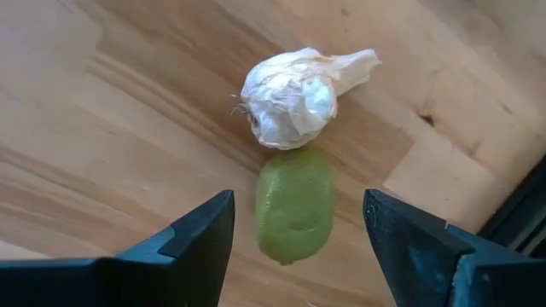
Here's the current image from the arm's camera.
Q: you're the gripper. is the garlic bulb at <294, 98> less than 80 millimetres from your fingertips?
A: yes
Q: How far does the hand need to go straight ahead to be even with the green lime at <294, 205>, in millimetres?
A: 17 millimetres
